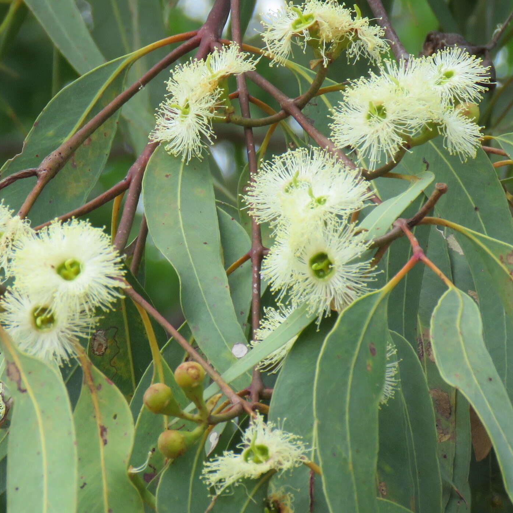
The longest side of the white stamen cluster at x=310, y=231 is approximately 3.2 cm.
